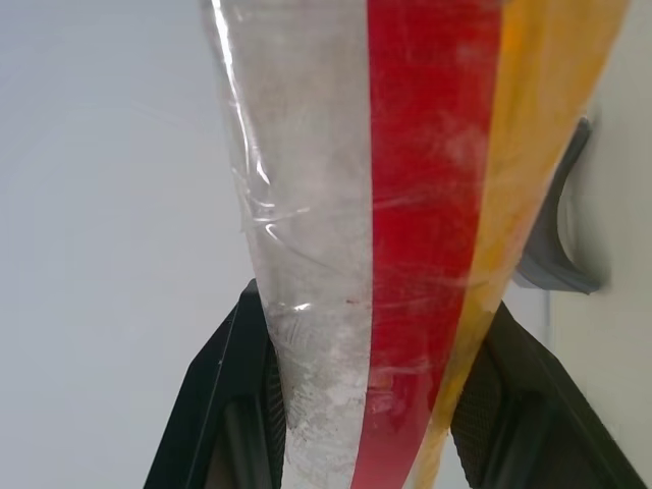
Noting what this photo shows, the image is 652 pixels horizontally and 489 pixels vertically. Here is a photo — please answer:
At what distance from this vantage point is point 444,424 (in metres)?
0.079

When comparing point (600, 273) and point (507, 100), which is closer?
point (507, 100)

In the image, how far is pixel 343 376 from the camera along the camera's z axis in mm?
67

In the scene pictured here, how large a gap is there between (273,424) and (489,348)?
39 mm

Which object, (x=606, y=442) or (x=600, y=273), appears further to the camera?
(x=600, y=273)

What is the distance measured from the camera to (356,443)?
3.02 inches

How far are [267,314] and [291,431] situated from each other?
3.0 cm

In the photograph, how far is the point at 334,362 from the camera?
6.7cm

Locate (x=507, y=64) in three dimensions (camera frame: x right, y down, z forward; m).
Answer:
(0.028, -0.028, 0.060)

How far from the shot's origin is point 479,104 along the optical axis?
6.1 cm

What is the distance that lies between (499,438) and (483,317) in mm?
20

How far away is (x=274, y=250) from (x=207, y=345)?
0.022m

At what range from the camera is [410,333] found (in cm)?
6.3

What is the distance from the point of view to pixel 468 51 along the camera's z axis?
0.191ft

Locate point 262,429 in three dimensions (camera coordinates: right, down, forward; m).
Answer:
(-0.010, 0.030, 0.066)

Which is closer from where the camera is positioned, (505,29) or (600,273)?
(505,29)

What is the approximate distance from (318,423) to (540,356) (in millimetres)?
41

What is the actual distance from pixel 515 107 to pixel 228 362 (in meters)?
0.061

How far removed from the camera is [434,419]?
75mm

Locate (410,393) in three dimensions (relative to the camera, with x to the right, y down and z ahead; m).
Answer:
(0.015, 0.025, 0.069)

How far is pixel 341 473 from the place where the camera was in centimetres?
8.5
